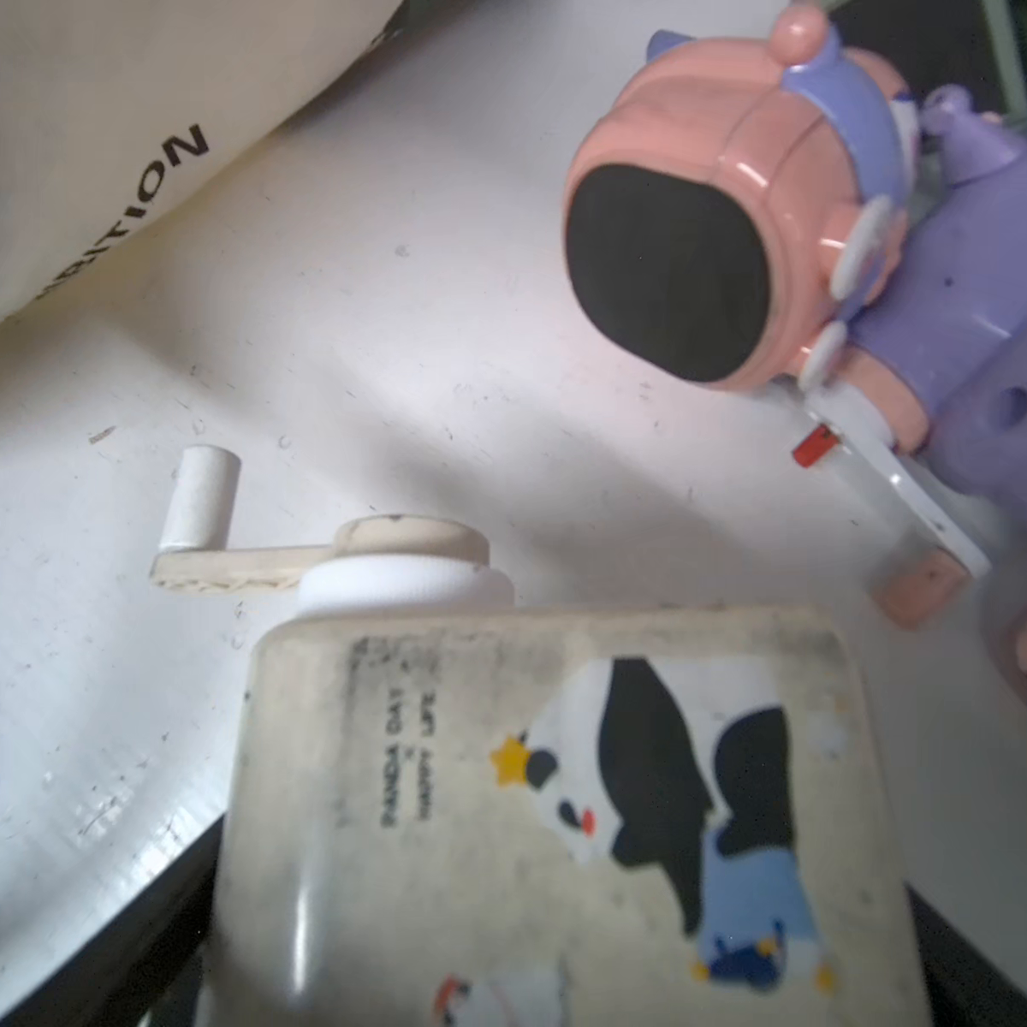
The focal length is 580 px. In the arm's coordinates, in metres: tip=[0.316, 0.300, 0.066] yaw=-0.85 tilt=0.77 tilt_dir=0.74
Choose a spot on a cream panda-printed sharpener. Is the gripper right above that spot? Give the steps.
Cream panda-printed sharpener: pixel (556, 802)
Spot straight below the gripper: (531, 836)
Gap right in the image ≈ 0.003 m
Gap up in the image ≈ 0.011 m
Image right, in the arm's axes = (cos(yaw), sin(yaw)) = (cos(-0.85), sin(-0.85)) = (0.660, -0.751)
Image up, in the arm's axes = (-sin(yaw), cos(yaw)) = (0.751, 0.660)
Move = gap right · image right + gap up · image up = 0.003 · (0.660, -0.751) + 0.011 · (0.751, 0.660) = (0.010, 0.005) m
New position = tip + move = (0.316, 0.300) + (0.010, 0.005) = (0.326, 0.305) m
Length of the move = √(0.010² + 0.005²) = 0.011 m
Lined up (within 0.02 m)? 0.011 < 0.02, so yes
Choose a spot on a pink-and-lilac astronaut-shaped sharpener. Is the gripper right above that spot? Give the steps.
Pink-and-lilac astronaut-shaped sharpener: pixel (1001, 340)
Spot straight below the gripper: (531, 836)
Gap right in the image ≈ 0.098 m
Gap up in the image ≈ 0.089 m
Image right, in the arm's axes = (cos(yaw), sin(yaw)) = (cos(-0.85), sin(-0.85)) = (0.660, -0.751)
Image up, in the arm's axes = (-sin(yaw), cos(yaw)) = (0.751, 0.660)
Move = gap right · image right + gap up · image up = 0.098 · (0.660, -0.751) + 0.089 · (0.751, 0.660) = (0.132, -0.015) m
New position = tip + move = (0.316, 0.300) + (0.132, -0.015) = (0.448, 0.285) m
Length of the move = √(0.132² + (-0.015)²) = 0.133 m
Lined up (within 0.02 m)? 0.133 ≥ 0.02, so no
